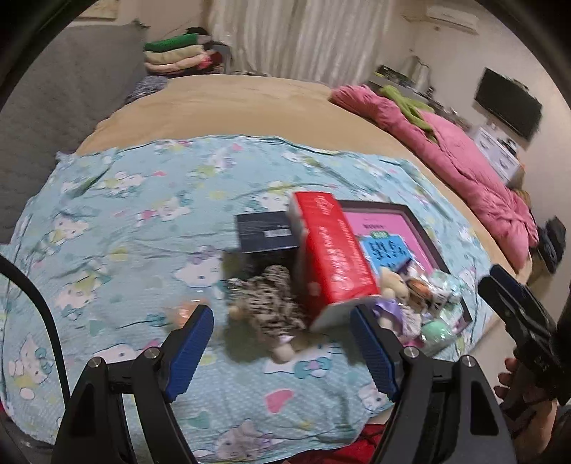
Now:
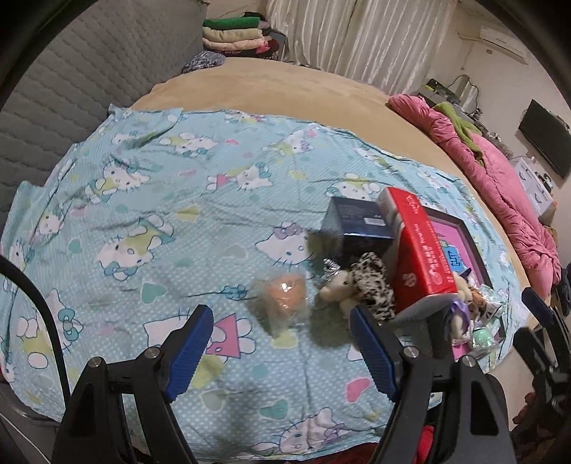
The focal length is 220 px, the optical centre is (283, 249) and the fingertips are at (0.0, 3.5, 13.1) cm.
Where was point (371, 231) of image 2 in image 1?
[273, 244]
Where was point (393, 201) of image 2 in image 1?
[298, 207]
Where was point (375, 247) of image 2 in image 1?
[287, 257]
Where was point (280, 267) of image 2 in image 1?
[191, 292]
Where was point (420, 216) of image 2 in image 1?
[333, 216]
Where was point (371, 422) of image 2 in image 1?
[305, 431]
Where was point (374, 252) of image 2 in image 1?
[280, 264]
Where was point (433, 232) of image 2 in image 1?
[347, 232]
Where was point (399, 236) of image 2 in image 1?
[304, 243]
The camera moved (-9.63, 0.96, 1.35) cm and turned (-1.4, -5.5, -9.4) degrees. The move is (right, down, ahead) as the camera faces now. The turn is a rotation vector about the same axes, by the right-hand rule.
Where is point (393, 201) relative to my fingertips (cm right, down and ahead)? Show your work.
Same point in image 1: (298, 207)
Lens distortion: too large to triangulate
Depth by eye ≈ 27.6 cm
Right of the camera ≈ 15.4 cm
Down from the camera ≈ -6.8 cm
From the fingertips = (right, down, depth) - fingertips = (15.4, -6.8, 27.6) - (0.0, 3.5, 13.1) = (15.4, -10.3, 14.5) cm
Between the fingers? no
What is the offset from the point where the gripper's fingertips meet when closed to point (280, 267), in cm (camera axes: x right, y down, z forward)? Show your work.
Same point in image 1: (191, 292)
Lens distortion: too large to triangulate
Depth by eye ≈ 27.2 cm
Right of the camera = (x - centre x) · depth / focal length = (280 - 283) · 27.2 / 220 = -0.4 cm
Down from the camera = (y - centre y) · depth / focal length = (267 - 249) · 27.2 / 220 = 2.2 cm
From the fingertips = (right, down, depth) - fingertips = (-0.4, 2.2, 27.2) - (0.0, 3.5, 13.1) = (-0.4, -1.3, 14.1) cm
Between the fingers? no
